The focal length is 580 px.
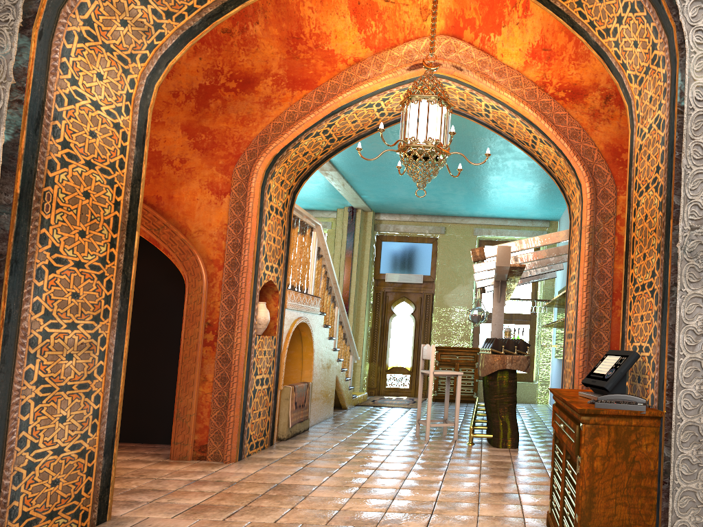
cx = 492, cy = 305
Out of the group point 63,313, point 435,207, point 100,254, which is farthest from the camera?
point 435,207

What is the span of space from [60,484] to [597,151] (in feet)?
18.1

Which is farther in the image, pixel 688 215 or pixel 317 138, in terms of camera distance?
pixel 317 138

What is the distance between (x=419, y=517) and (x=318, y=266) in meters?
6.01

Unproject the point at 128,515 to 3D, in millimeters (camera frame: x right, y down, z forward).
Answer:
(-2635, 1539, 4277)

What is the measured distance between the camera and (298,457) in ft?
21.7

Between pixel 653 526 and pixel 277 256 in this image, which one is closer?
pixel 653 526

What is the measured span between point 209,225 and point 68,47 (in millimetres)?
3026

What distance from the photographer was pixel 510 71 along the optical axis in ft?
21.2

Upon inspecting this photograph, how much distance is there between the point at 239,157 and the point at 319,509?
3.99m

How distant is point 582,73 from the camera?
6.50 meters

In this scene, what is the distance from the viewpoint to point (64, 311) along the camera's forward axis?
3.59 metres

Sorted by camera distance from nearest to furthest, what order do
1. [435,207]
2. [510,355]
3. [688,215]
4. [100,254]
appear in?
[688,215] < [100,254] < [510,355] < [435,207]

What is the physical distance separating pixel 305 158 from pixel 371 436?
3.87 m

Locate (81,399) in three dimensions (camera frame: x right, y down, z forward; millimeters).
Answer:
(-2655, 607, 3791)

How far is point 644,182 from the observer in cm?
383

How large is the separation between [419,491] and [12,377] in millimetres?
3172

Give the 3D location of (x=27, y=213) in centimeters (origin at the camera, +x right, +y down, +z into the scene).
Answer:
(-261, -51, 326)

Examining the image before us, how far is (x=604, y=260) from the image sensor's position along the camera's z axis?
6.38 meters

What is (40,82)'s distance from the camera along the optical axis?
3.30 metres

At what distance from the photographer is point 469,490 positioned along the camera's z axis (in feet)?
17.9

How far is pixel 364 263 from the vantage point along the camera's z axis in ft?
45.5

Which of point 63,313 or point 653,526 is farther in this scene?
point 63,313
